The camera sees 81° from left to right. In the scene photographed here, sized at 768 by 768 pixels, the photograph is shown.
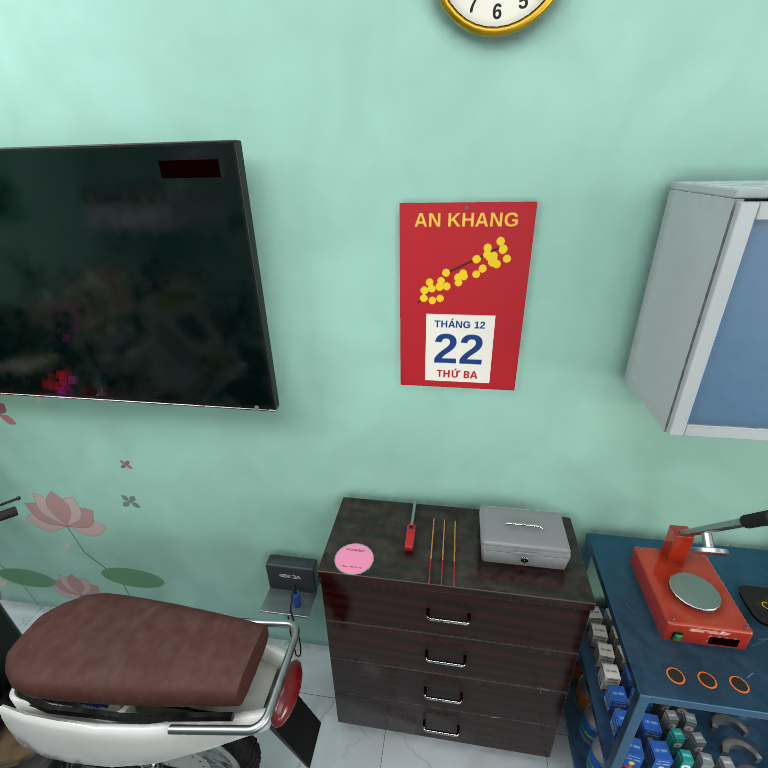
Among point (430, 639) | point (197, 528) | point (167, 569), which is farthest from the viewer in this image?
point (167, 569)

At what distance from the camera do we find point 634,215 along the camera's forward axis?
42.26 inches

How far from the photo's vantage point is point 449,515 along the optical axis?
59.35 inches

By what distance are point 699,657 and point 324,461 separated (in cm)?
117.2

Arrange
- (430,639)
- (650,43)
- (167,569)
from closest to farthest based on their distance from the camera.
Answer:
(650,43) < (430,639) < (167,569)

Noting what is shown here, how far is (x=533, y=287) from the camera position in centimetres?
118.5

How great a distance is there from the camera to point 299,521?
5.609ft

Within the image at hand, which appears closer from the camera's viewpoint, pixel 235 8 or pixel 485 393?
pixel 235 8

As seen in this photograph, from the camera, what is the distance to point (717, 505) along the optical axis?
1393 mm

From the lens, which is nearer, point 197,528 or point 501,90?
point 501,90

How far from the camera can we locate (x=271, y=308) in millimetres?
1331

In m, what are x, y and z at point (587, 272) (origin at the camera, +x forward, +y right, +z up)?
(1.148, 0.524, 0.287)

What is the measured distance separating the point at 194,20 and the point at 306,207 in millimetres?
468

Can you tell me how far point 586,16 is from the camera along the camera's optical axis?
925mm

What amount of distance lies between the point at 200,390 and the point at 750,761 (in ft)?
6.19

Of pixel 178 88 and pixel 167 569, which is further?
pixel 167 569

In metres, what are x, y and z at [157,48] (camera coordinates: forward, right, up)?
(1.074, -0.546, 0.809)

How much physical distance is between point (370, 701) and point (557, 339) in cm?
141.5

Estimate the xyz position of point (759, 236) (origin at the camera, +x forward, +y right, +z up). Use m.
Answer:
(0.791, 0.667, 0.262)

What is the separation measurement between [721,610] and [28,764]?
214.4 cm

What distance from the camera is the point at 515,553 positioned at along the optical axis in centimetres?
128.1

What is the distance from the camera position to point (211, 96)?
43.39 inches

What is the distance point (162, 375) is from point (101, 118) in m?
0.71
